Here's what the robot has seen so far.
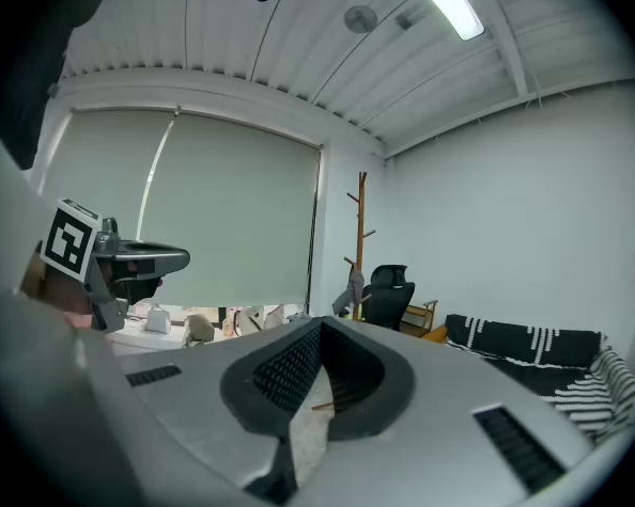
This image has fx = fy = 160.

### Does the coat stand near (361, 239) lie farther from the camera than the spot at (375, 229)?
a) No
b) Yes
a

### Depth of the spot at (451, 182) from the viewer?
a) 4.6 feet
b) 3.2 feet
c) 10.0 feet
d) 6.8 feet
a

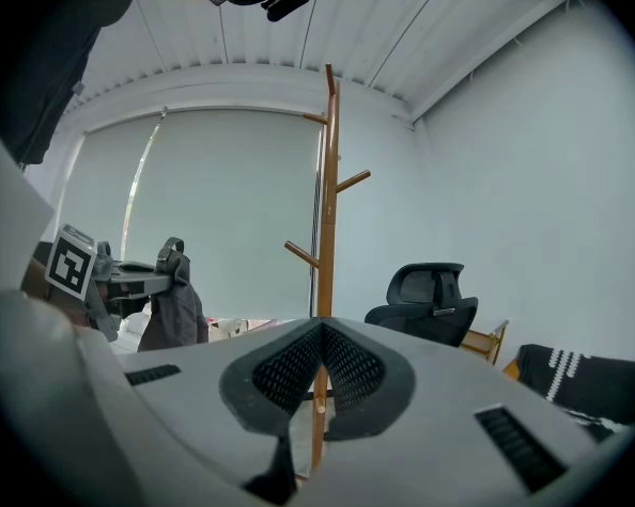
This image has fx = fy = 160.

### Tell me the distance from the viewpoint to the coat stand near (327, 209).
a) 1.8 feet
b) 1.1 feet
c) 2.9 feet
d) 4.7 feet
b

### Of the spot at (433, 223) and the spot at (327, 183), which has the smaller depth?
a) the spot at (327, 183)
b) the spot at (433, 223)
a

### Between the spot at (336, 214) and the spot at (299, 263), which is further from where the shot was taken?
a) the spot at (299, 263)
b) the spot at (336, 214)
a

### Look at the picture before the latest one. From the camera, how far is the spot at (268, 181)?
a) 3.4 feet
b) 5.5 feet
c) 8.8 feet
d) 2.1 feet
b

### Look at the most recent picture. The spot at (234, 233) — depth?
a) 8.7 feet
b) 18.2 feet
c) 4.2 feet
c

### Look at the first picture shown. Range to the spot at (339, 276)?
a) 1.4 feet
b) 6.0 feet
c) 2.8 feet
b

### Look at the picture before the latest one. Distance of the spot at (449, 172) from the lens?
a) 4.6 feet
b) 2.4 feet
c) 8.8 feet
a

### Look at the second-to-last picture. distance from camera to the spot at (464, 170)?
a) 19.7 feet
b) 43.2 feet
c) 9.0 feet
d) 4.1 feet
d

